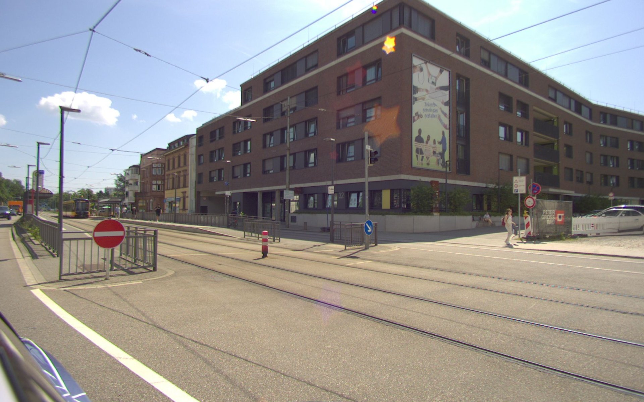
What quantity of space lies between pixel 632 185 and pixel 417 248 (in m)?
61.2

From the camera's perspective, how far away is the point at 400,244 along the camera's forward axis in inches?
619

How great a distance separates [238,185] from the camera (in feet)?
141

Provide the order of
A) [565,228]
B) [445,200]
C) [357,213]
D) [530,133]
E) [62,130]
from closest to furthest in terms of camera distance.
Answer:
[62,130], [565,228], [445,200], [357,213], [530,133]

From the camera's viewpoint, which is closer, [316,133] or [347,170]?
[347,170]

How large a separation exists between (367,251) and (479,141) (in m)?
23.2

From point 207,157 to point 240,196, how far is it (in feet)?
39.6

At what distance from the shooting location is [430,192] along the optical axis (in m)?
22.8

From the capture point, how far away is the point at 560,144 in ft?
137

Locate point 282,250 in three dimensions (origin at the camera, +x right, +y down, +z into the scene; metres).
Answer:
(-1.34, 1.91, 13.06)

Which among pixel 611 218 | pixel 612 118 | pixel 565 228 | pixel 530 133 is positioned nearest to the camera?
pixel 565 228

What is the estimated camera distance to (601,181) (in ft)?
162

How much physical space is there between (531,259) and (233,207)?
125ft

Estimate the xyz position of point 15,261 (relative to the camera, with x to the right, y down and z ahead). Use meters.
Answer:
(-8.08, 1.61, 8.98)

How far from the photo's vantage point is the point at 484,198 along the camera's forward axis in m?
30.8

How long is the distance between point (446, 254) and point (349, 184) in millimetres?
17023

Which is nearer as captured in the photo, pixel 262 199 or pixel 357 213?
pixel 357 213

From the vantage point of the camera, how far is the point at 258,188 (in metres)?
39.3

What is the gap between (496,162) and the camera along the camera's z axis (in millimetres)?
32121

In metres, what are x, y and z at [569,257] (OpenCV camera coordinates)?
(8.83, 1.94, 11.70)

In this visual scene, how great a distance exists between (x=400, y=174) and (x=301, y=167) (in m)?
11.8

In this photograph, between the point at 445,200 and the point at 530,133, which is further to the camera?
the point at 530,133

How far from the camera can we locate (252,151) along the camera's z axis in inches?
1600
